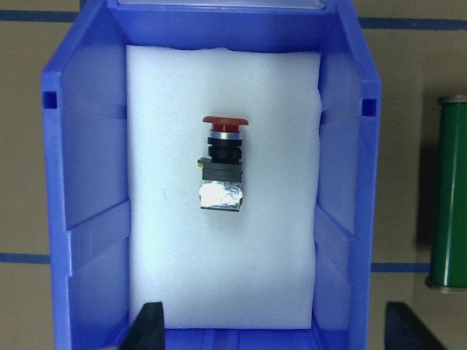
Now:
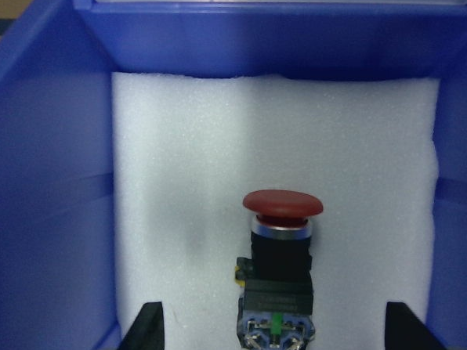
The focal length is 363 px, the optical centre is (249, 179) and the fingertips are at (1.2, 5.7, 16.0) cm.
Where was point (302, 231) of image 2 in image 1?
[236, 135]
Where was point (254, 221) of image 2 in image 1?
[209, 131]
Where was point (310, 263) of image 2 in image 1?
[241, 155]
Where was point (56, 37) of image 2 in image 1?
[99, 23]
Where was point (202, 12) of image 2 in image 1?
[178, 11]
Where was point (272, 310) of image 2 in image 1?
[218, 180]
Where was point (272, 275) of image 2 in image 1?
[219, 160]
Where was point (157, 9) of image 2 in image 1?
[153, 8]
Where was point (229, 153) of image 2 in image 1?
[196, 95]
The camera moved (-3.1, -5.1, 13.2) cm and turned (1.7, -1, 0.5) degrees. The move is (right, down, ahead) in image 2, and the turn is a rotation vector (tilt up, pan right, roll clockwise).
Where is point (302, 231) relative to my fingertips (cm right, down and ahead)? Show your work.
In image 1: (236, 135)
Lens distortion: small
Corrected for the turn = (236, 135) rotated by (-1.7, 1, -0.5) degrees = (242, 146)
Parallax in y = 146 - 231 = -85 px
Pixels from centre = 146 - 179 = -33 px
Depth = (focal length · move down - pixels from centre · move ahead) / parallax = (363 · (-5.1) - (-33) · 13.2) / (-85) = (-1851.3 - (-435.6)) / (-85) = -1415.7 / (-85) = 16.7 cm
Right of the camera = (x - centre x) · depth / focal length = (302 - 249) · 16.7 / 363 = 2.4 cm
Down from the camera = (y - centre y) · depth / focal length = (231 - 179) · 16.7 / 363 = 2.4 cm
From the fingertips = (right, down, depth) - fingertips = (2.4, 2.4, 16.7) - (1.2, 5.7, 16.0) = (1.2, -3.3, 0.7) cm
Between the fingers? no
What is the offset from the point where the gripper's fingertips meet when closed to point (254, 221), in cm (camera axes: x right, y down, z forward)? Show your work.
In image 1: (209, 131)
Lens distortion: small
Corrected for the turn = (209, 131) rotated by (-1.7, 1, -0.5) degrees = (215, 142)
Parallax in y = 142 - 221 = -79 px
Pixels from centre = 142 - 179 = -37 px
Depth = (focal length · move down - pixels from centre · move ahead) / parallax = (363 · (-5.1) - (-37) · 13.2) / (-79) = (-1851.3 - (-488.4)) / (-79) = -1362.9 / (-79) = 17.3 cm
Right of the camera = (x - centre x) · depth / focal length = (254 - 249) · 17.3 / 363 = 0.2 cm
Down from the camera = (y - centre y) · depth / focal length = (221 - 179) · 17.3 / 363 = 2.0 cm
From the fingertips = (right, down, depth) - fingertips = (0.2, 2.0, 17.3) - (1.2, 5.7, 16.0) = (-1.0, -3.7, 1.3) cm
Between the fingers? no
